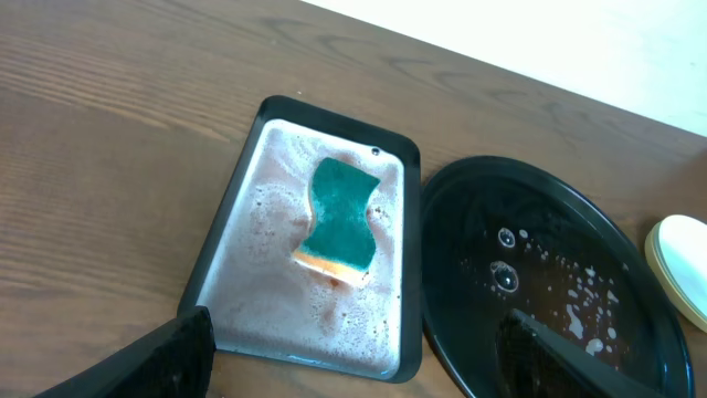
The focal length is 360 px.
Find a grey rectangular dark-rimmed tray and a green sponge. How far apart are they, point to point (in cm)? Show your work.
Grey rectangular dark-rimmed tray: at (238, 289), depth ≈ 29.7 cm
Green sponge: at (344, 213), depth ≈ 34.7 cm
Offset in the image plane ≈ 10.5 cm
Depth offset = 34.7 - 29.7 = 5.0 cm
Straight-line distance = √(offset in the image plane² + depth offset²) = √(10.5² + 5.0²) = 11.6 cm
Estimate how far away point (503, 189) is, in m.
0.49
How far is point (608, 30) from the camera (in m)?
0.66
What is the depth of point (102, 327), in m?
0.26
